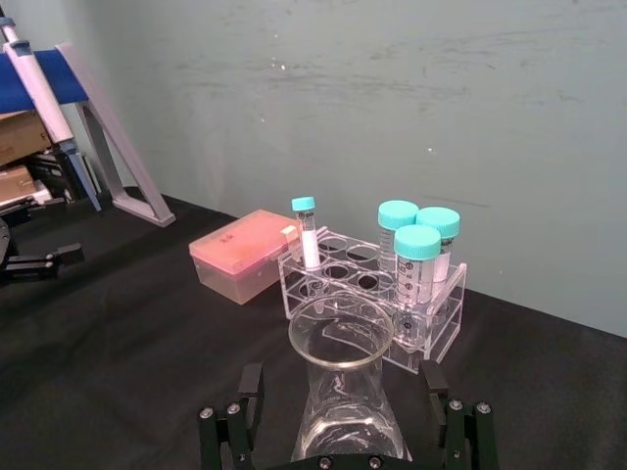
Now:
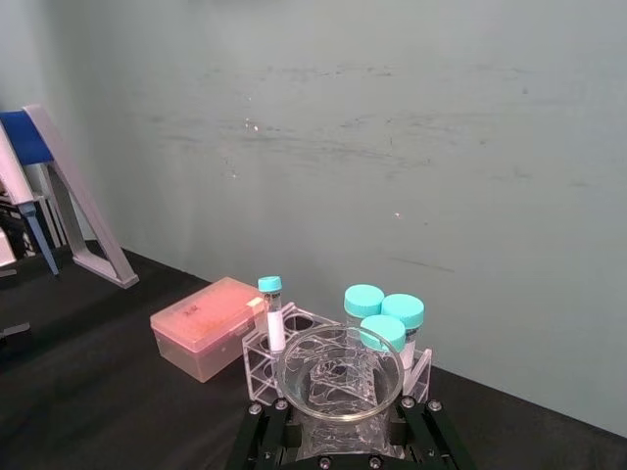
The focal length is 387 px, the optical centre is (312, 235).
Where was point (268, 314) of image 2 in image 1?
[303, 233]
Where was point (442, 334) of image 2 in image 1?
[475, 272]
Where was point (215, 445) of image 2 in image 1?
[255, 356]
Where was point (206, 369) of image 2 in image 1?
[243, 292]
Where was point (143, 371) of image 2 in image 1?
[185, 296]
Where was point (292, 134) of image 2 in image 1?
[320, 71]
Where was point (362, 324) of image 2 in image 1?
[396, 235]
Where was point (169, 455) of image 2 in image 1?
[214, 364]
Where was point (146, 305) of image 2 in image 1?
[184, 241]
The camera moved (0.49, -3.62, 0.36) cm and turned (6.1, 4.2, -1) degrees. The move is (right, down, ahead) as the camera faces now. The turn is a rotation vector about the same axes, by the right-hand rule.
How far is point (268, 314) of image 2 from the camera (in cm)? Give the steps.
In image 1: (303, 233)
Lens distortion: small
With the camera's turn undone = (303, 233) rotated by (-6.1, -4.2, 1) degrees = (274, 274)
Disparity in y = 274 - 314 = -40 px
Pixels from centre = 274 - 235 = 39 px
Depth = (focal length * move down - pixels from centre * move ahead) / disparity = (387 * (-3.62) - 39 * 0.36) / (-40) = (-1400.94 - 14.04) / (-40) = -1414.98 / (-40) = 35.4 cm
